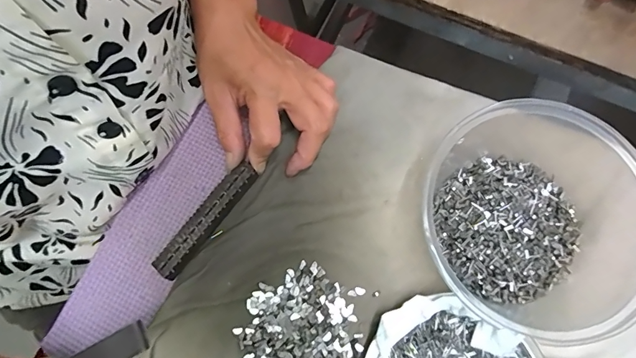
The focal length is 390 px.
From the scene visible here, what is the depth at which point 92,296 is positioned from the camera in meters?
0.288

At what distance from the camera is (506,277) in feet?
0.857

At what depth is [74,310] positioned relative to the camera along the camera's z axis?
28.6 centimetres

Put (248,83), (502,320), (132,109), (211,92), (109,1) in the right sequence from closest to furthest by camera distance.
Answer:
(109,1) < (502,320) < (132,109) < (248,83) < (211,92)

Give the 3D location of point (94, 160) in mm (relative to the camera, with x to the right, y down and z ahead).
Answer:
(-134, -11, 240)

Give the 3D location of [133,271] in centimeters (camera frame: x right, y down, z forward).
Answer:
(-13.5, 6.8, 29.3)

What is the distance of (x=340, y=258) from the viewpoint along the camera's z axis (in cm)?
28.6

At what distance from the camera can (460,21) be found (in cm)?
31.3

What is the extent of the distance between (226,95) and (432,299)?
0.201 m

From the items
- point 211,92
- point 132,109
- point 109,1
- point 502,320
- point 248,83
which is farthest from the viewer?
point 211,92

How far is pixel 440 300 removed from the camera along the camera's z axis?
0.832 feet

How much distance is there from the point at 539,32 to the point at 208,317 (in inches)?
12.96

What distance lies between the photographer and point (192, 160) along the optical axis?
1.026 feet

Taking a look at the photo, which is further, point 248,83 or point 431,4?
point 431,4

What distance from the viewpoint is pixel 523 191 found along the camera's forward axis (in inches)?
10.71

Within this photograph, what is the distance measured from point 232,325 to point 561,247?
0.236 m

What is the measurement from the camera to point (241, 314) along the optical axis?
277 mm

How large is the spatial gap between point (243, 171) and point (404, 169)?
12.4 centimetres

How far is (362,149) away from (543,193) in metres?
0.137

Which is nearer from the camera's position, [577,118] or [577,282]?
[577,118]

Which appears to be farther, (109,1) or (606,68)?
(606,68)

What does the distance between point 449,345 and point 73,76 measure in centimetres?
27.5

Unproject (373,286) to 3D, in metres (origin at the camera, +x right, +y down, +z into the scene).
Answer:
(0.041, 0.077, 0.280)
